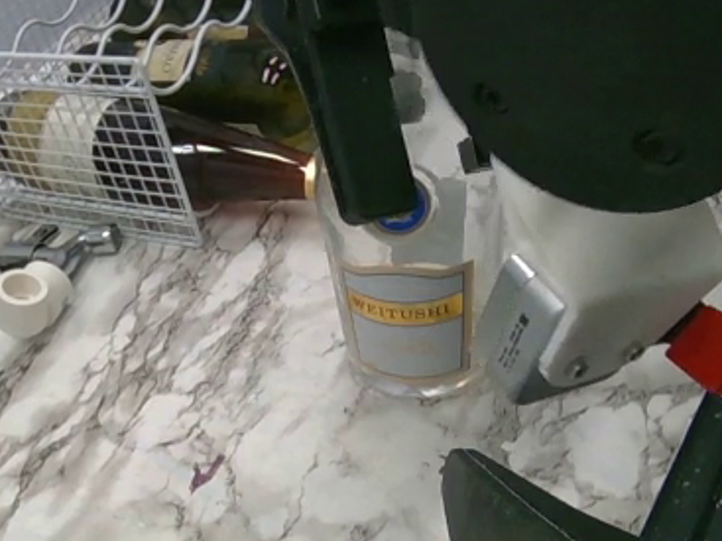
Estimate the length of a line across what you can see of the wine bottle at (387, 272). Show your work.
True span ≈ 6.9 cm
Endpoints: (333, 279), (472, 262)
Apparent span = √((472 - 333)² + (279 - 262)²) = 140 px
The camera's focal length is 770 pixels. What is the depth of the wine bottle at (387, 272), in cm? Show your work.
Depth = focal length · true span / apparent span = 770 · 6.9 / 140 = 38.0 cm
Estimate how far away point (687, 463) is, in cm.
37.8
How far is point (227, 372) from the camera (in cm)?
48.0
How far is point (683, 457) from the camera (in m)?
0.380
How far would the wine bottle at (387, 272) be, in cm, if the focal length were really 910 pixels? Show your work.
Depth = focal length · true span / apparent span = 910 · 6.9 / 140 = 44.9 cm
